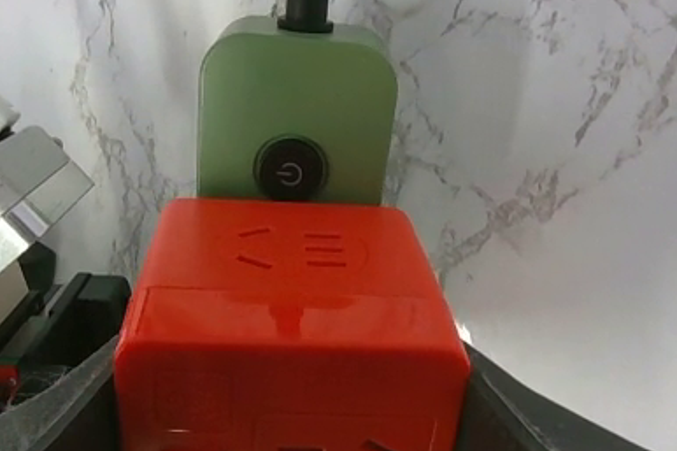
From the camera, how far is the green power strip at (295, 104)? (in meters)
0.149 metres, roughly.

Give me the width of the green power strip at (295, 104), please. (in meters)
It measures about 0.042 metres.

